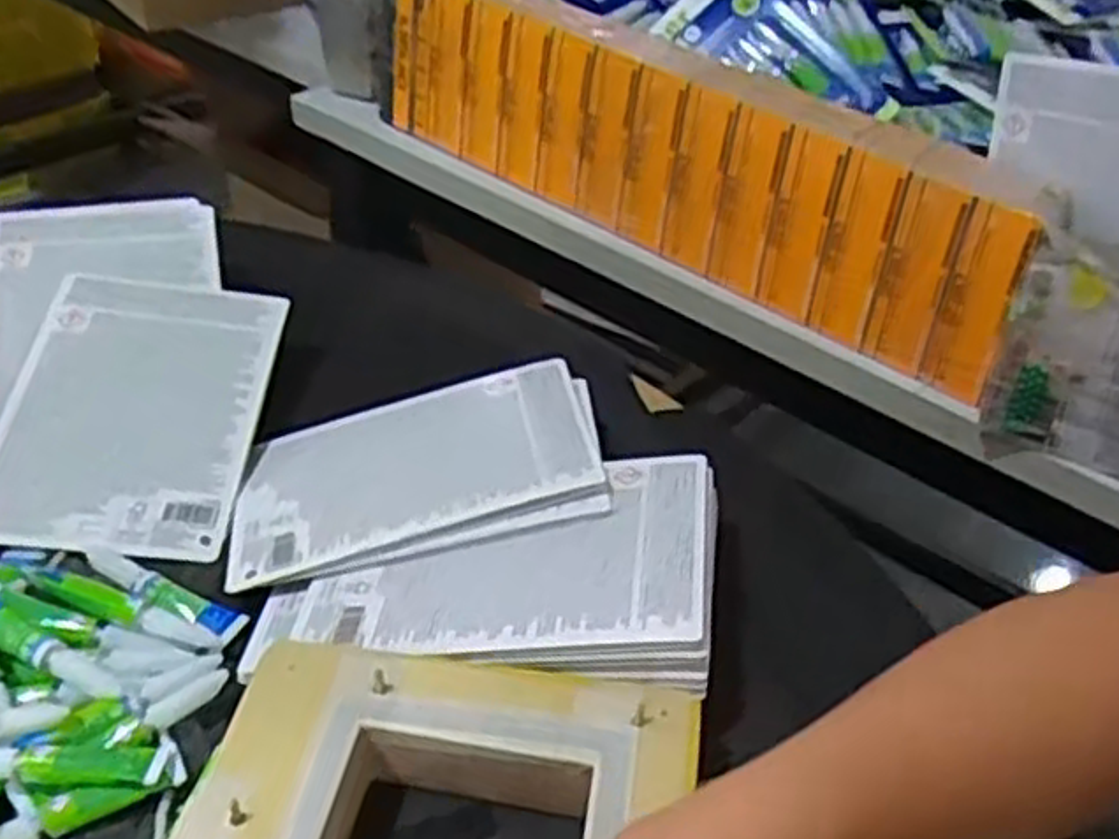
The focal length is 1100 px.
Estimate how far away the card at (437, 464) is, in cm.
52.0
